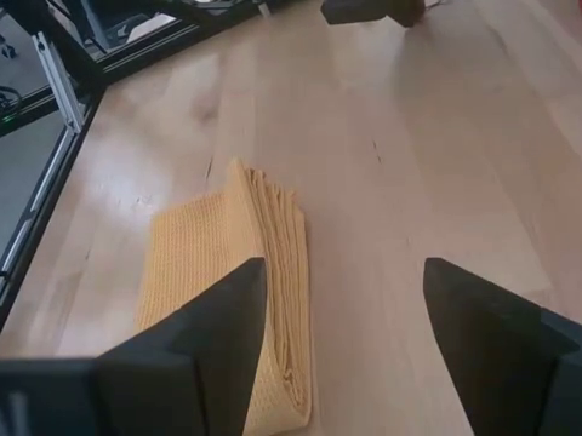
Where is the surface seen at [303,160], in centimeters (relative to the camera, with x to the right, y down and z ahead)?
(1.2, -5.1, 34.7)

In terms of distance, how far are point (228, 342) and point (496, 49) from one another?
0.355 meters

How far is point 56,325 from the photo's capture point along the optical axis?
36.4 centimetres

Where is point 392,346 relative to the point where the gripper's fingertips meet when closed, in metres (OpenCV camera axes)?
(0.042, 0.056, 0.115)

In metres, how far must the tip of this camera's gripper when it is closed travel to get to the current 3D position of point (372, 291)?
0.147

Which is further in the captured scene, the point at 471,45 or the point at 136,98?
the point at 136,98

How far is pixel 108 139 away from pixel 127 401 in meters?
0.558

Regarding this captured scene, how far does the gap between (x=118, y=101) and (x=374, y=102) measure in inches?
16.59

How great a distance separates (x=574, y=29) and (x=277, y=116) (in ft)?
0.874

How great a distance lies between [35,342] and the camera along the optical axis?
1.191ft

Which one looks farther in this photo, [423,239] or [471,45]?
[471,45]

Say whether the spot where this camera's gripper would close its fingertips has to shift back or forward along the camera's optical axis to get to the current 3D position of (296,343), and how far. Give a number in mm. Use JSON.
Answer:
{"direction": "forward", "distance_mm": 128}

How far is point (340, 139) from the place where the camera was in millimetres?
342

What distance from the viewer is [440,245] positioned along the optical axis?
24.5 centimetres

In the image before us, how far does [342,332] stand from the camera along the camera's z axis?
0.790 feet

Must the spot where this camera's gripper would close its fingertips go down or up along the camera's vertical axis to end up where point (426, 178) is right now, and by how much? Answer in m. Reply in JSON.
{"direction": "up", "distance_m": 0.048}

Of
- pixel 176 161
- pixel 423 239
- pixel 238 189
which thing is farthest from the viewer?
pixel 176 161

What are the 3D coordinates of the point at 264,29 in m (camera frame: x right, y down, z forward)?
(-0.034, -0.253, 0.527)

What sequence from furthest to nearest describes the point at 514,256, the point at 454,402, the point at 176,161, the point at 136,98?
the point at 136,98, the point at 176,161, the point at 514,256, the point at 454,402

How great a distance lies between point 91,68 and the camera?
631 mm

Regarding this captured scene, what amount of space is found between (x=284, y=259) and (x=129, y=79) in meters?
0.508

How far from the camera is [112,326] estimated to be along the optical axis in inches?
13.08

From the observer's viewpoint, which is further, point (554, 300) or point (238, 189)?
point (238, 189)

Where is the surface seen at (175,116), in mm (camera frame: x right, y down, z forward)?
(-143, -126, 494)

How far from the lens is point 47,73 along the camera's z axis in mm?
614

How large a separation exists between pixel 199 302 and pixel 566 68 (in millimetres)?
329

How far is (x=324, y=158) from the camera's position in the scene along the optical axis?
338 millimetres
